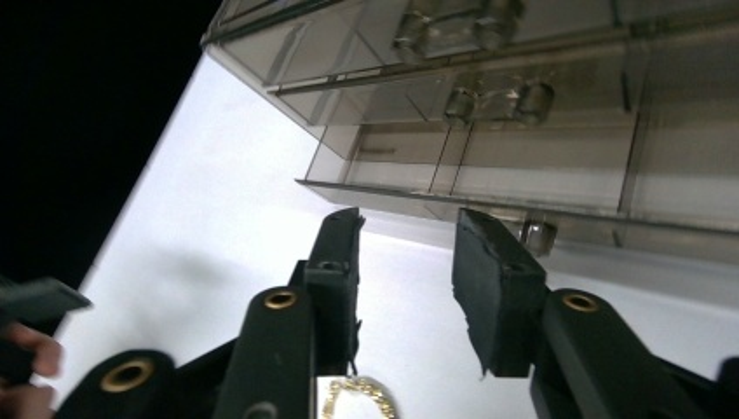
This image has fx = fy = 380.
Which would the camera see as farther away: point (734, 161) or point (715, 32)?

Point (734, 161)

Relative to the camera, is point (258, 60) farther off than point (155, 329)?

No

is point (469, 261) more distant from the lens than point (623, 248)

No

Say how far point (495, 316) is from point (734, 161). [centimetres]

Approx. 11.3 cm

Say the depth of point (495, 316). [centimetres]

Approx. 7.1 cm

